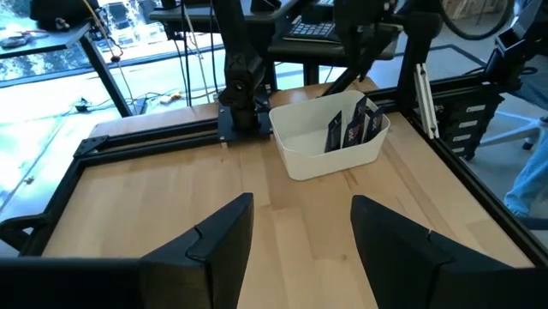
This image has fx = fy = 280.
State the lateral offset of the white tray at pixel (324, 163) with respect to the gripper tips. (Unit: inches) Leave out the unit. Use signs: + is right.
2.9
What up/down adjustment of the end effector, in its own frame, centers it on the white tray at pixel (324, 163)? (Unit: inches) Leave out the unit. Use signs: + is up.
-4.8
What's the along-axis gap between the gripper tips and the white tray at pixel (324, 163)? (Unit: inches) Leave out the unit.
14.3
